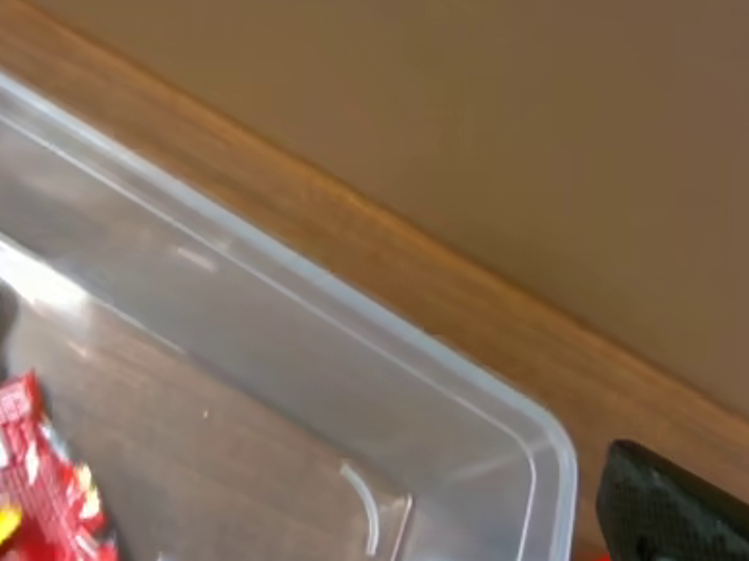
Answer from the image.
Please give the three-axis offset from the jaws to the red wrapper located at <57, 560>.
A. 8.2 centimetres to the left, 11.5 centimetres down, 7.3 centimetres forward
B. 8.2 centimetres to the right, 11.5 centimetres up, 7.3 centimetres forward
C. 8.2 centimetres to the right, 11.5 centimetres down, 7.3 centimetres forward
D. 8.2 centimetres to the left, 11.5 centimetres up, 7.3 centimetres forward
A
